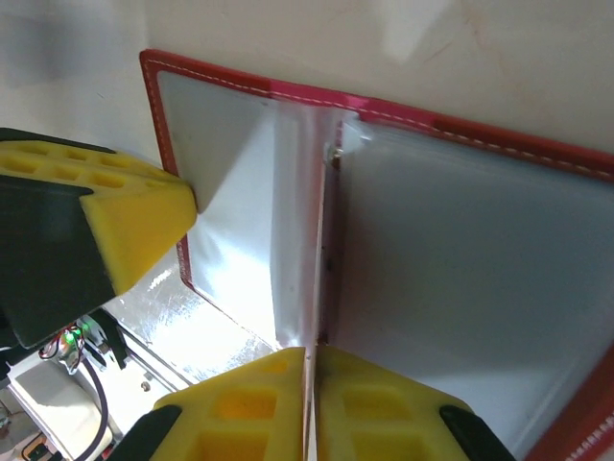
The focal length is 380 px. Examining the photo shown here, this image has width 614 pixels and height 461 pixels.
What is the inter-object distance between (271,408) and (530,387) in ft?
0.222

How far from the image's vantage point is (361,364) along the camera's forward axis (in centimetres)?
7.9

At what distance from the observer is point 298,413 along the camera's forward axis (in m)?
0.063

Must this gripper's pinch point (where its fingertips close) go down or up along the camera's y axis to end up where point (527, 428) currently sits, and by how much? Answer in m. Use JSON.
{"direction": "down", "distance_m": 0.020}

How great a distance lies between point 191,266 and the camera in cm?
17.5

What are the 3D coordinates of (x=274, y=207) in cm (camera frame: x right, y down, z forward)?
(-0.9, -0.7, 11.8)

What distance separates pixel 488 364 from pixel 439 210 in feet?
0.148

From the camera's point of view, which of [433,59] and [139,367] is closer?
[433,59]

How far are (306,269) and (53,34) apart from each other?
0.476 feet

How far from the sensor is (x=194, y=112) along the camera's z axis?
12.3 cm

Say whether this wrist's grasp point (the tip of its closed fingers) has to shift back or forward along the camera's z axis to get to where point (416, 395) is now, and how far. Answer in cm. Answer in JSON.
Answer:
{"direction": "back", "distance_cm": 2.7}

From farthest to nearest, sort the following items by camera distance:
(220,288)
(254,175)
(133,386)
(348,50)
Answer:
(133,386) → (220,288) → (254,175) → (348,50)

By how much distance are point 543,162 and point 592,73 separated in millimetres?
16

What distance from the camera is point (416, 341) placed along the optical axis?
11.1cm

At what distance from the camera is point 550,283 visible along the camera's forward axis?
0.080 meters

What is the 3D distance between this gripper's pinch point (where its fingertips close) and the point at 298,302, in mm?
40

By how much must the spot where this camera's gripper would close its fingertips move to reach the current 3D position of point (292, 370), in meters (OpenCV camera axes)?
(-0.004, -0.005, -0.017)

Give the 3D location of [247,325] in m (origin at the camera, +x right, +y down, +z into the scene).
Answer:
(-0.026, 0.042, 0.169)

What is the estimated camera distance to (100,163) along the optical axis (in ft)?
0.440

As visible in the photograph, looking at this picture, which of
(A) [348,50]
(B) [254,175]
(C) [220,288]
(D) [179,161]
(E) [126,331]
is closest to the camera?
(A) [348,50]

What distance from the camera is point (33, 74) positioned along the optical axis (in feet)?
0.608

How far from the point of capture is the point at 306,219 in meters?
0.112

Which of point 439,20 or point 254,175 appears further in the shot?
point 254,175

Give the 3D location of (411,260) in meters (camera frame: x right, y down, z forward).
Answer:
(0.028, 0.008, 0.098)

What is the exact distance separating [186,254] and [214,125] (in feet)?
0.240

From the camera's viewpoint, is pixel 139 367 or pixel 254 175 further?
pixel 139 367

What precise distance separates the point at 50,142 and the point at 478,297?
5.89 inches
